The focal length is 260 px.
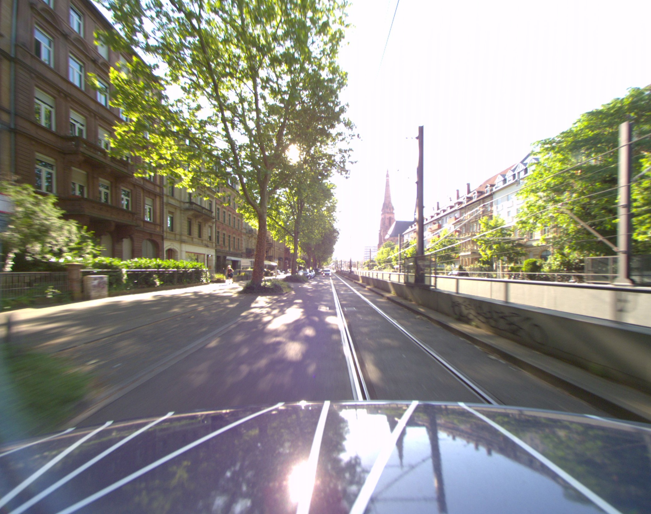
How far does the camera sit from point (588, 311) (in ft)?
36.5

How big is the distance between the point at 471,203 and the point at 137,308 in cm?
5936

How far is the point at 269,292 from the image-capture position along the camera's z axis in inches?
619

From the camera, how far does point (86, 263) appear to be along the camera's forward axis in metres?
11.5

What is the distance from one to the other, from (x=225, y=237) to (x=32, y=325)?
36094mm

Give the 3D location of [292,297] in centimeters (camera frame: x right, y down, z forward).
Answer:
(-199, 240, 1537)

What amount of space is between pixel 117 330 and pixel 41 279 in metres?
5.71

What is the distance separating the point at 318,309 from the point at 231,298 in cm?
565

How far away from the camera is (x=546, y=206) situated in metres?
24.1

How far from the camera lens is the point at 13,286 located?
413 inches

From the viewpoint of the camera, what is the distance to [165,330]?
268 inches

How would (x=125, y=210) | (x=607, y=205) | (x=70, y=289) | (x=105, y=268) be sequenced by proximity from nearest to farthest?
(x=70, y=289) < (x=105, y=268) < (x=125, y=210) < (x=607, y=205)

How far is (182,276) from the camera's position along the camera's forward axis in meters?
18.9

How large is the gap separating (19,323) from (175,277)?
10.5 m

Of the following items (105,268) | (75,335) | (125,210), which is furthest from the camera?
(125,210)

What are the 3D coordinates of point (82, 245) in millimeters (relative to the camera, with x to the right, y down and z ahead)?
(-12008, -533, 13027)

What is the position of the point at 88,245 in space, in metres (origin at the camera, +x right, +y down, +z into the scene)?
(-11.64, -0.57, 12.93)

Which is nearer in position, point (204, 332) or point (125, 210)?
point (204, 332)

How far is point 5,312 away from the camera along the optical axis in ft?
25.9

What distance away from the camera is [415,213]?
1019 cm

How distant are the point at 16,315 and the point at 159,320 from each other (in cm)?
446

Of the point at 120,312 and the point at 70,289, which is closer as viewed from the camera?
the point at 120,312
